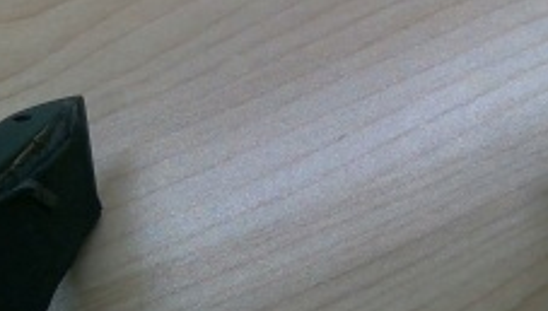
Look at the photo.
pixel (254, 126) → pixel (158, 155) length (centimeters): 2
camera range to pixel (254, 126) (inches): 4
